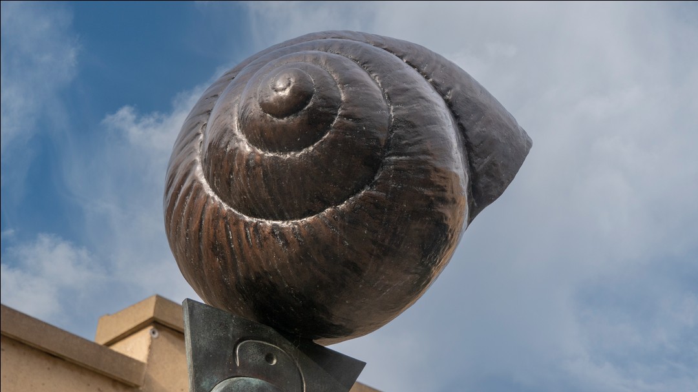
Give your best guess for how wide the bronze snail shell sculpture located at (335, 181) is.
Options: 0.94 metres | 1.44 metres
0.94 metres
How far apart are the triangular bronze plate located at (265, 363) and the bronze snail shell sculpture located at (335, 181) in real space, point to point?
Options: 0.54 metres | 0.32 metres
0.54 metres
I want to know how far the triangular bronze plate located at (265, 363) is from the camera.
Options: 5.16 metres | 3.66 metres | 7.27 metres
3.66 metres
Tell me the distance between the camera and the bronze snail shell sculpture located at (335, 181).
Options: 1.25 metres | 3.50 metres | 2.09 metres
3.50 metres
